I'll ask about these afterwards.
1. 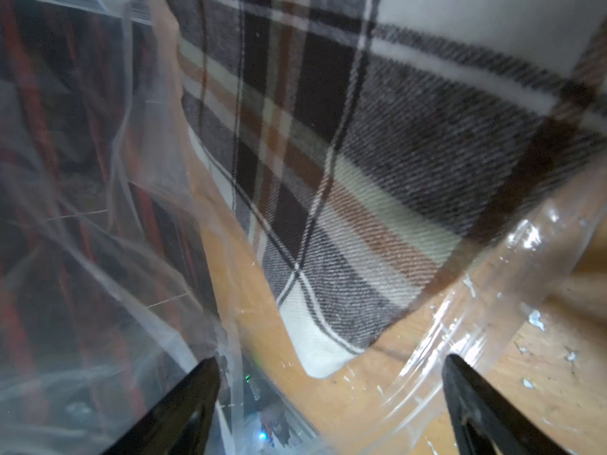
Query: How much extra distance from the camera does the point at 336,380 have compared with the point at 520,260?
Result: Relative to the point at 520,260, the point at 336,380 is further back by 13.5 centimetres.
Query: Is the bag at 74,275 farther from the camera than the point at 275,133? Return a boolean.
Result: True
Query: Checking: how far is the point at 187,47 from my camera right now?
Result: From the viewpoint of this photo, the point at 187,47 is 28.0 centimetres away.
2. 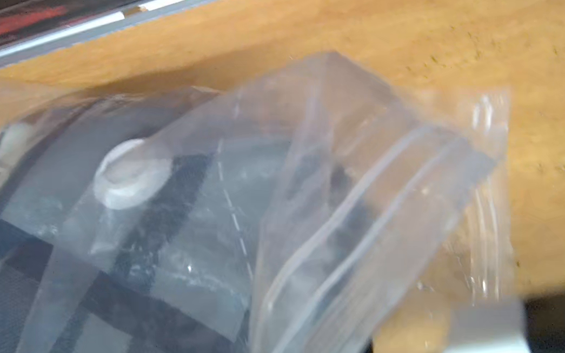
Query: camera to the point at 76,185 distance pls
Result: The point at 76,185 lies at roughly 23.6 centimetres from the camera.
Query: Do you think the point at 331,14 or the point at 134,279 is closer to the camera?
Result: Of the point at 331,14 and the point at 134,279, the shallower in depth is the point at 134,279.
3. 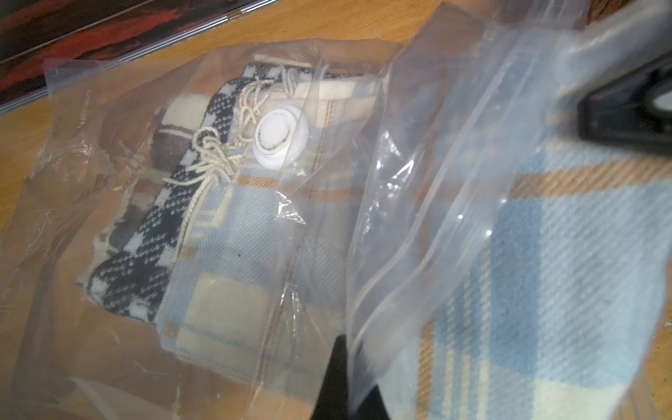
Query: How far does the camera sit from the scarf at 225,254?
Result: The picture puts the scarf at 225,254 at a depth of 18.4 centimetres.
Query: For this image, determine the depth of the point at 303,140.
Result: The point at 303,140 lies at roughly 19.7 centimetres from the camera.
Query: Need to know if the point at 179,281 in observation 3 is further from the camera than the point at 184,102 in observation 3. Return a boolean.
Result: False
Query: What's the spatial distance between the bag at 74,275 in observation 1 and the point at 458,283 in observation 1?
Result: Measured point to point, the bag at 74,275 in observation 1 and the point at 458,283 in observation 1 are 73.9 centimetres apart.
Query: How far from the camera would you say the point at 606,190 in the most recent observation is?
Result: The point at 606,190 in the most recent observation lies at roughly 8.4 centimetres from the camera.
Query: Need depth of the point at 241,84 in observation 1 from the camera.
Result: The camera sees the point at 241,84 in observation 1 at a depth of 21.4 centimetres.
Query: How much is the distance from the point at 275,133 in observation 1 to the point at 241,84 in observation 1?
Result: The point at 275,133 in observation 1 and the point at 241,84 in observation 1 are 6.3 centimetres apart.
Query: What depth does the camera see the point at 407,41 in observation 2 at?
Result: The distance from the camera to the point at 407,41 in observation 2 is 43.4 centimetres.
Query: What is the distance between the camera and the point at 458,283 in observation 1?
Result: Relative to the camera, the point at 458,283 in observation 1 sits at a depth of 11.8 centimetres.
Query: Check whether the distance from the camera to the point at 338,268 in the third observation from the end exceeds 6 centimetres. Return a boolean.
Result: True
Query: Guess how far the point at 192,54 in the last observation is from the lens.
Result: The picture puts the point at 192,54 in the last observation at a depth of 36.0 centimetres.
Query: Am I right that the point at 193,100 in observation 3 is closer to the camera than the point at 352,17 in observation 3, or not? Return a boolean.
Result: True
